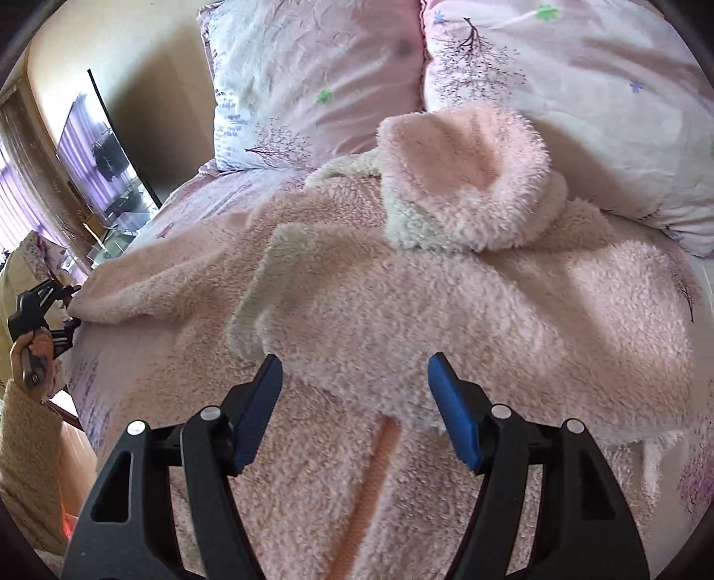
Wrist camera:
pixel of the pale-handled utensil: no pale-handled utensil in this image
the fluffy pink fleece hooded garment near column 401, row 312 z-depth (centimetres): 17.1
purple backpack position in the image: no purple backpack visible
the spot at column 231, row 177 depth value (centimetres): 43.3
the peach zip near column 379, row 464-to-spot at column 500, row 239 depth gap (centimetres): 3.7
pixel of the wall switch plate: not in frame
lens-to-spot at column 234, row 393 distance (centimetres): 8.4
